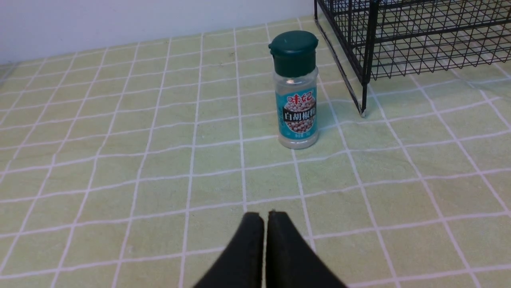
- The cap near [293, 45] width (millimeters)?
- 33 millimeters.
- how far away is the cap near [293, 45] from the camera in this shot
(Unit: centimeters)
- 27.9 centimeters.
